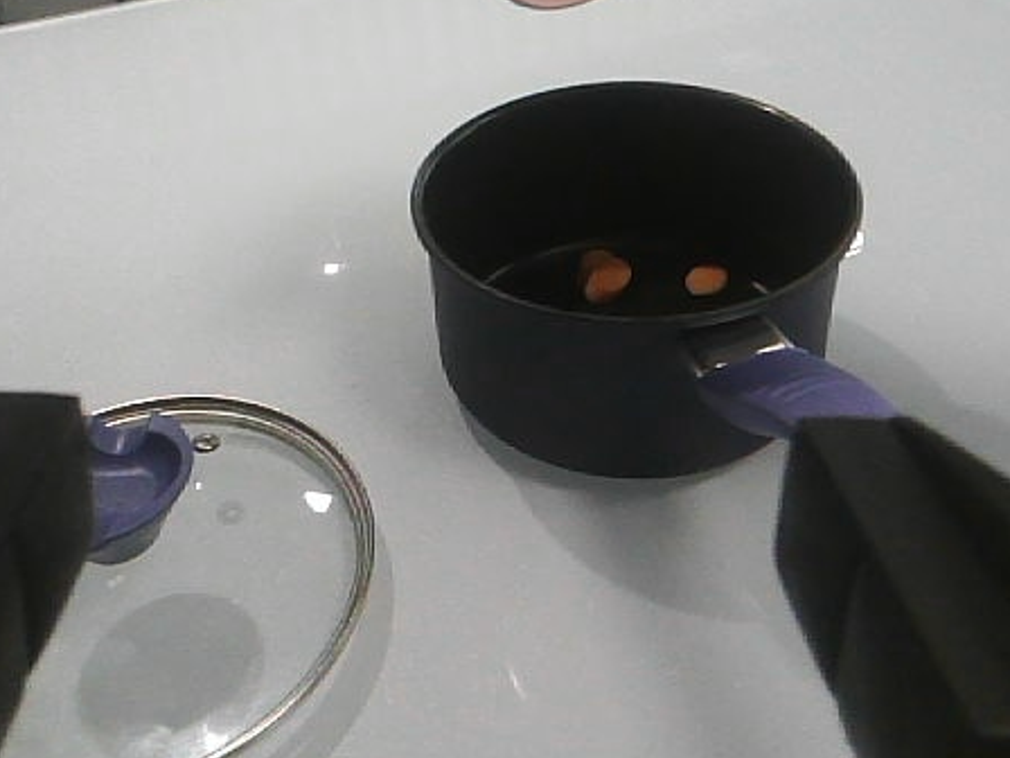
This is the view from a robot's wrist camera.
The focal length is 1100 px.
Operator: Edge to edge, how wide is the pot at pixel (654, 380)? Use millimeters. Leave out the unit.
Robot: 150
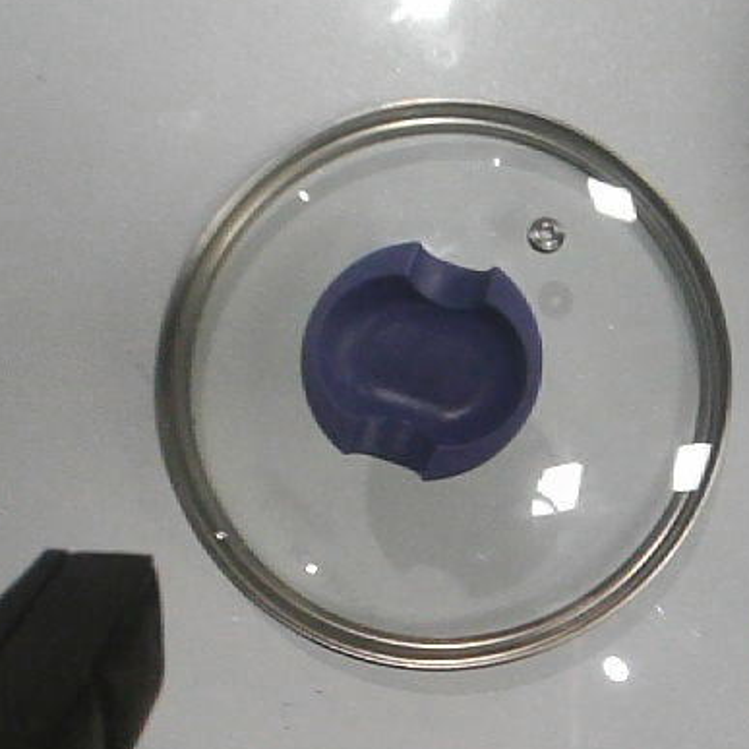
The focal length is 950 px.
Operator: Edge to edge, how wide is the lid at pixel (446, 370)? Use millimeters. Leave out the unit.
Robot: 173
